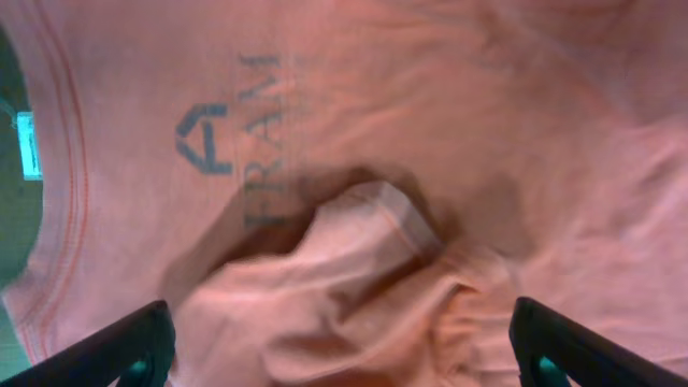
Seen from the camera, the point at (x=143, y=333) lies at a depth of 8.1 centimeters.
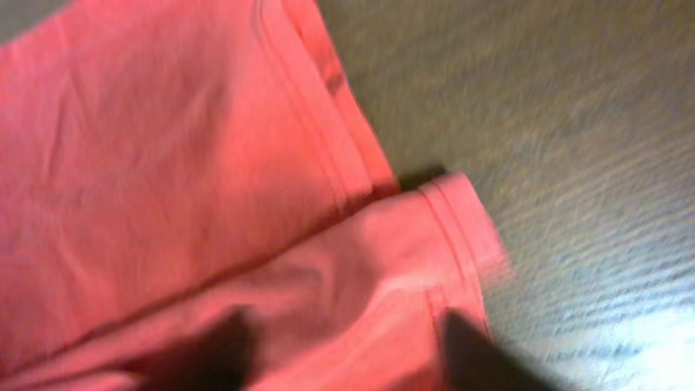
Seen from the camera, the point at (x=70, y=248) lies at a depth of 19.3 centimeters.
